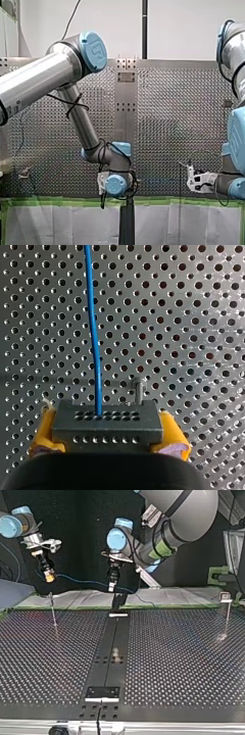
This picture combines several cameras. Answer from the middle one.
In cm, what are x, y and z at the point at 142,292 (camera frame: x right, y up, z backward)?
(2.3, 8.8, -36.7)

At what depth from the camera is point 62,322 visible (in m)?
0.38

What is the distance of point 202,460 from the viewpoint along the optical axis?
38.9cm

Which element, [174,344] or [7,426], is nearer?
[174,344]

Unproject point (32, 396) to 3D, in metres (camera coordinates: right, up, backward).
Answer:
(-0.117, -0.038, -0.392)

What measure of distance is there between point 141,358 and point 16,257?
0.20 m

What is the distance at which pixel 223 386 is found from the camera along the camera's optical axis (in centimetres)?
37.6

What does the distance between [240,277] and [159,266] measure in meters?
0.09

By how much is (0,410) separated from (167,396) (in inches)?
8.62

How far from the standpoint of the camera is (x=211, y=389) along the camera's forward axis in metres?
0.38

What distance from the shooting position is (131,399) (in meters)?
0.39

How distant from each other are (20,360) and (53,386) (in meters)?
0.06

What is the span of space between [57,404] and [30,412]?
1.55 inches

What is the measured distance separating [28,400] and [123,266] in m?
0.21

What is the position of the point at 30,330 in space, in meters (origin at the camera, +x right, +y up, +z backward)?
(-0.116, 0.047, -0.385)

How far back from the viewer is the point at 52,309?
37.8 centimetres

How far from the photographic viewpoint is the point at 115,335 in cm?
37.5

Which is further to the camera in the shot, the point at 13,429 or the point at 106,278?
the point at 13,429

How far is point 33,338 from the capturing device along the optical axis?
0.38 metres

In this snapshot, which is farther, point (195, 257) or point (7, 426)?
point (7, 426)

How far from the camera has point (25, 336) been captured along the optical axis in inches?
15.04
